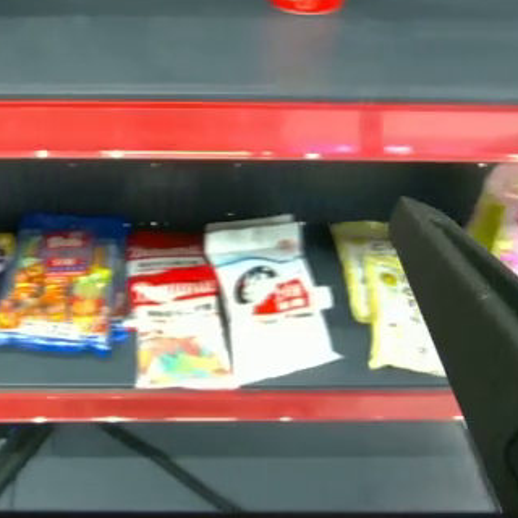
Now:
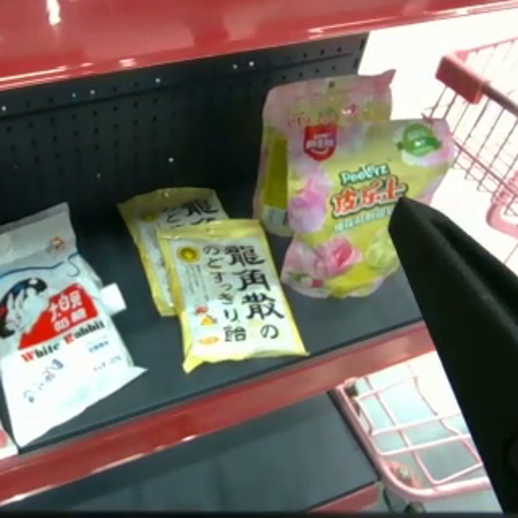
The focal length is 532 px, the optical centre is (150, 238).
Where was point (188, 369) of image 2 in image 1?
[373, 367]
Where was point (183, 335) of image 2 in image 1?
[373, 340]
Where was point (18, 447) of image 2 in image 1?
[239, 384]
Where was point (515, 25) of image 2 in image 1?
out of view
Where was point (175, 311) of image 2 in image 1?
[369, 320]
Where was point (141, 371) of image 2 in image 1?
[339, 357]
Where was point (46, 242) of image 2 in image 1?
[276, 241]
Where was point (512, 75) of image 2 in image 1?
out of view
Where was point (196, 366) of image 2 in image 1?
[381, 366]
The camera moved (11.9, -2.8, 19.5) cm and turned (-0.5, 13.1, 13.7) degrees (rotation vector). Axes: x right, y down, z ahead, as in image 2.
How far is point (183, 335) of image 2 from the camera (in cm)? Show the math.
Match in image 1: (373, 340)
Lens distortion: small
Corrected for the turn = (373, 340) rotated by (0.5, -13.1, -13.7) degrees = (257, 290)
Shift in x = 257 - 183 = 74 px
Pixels from centre = 257 - 150 = 107 px
Depth = (focal length * move right - pixels from centre * move ahead) / shift = (532 * 11.9 - 107 * 19.5) / 74 = (6330.8 - 2086.5) / 74 = 4244.3 / 74 = 57.4 cm
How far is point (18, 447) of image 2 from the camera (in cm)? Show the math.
Match in image 1: (239, 384)
Lens distortion: small
Corrected for the turn = (239, 384) rotated by (0.5, -13.1, -13.7) degrees = (148, 366)
Shift in x = 148 - 18 = 130 px
Pixels from centre = 148 - 150 = -2 px
Depth = (focal length * move right - pixels from centre * move ahead) / shift = (532 * 11.9 - (-2) * 19.5) / 130 = (6330.8 - (-39)) / 130 = 6369.8 / 130 = 49.0 cm
